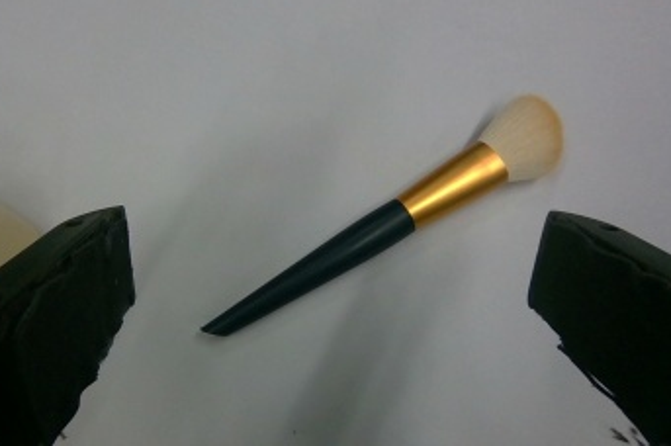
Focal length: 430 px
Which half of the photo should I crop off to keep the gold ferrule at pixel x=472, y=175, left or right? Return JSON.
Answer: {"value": "left"}
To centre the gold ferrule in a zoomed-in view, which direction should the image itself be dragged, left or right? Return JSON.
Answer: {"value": "left"}
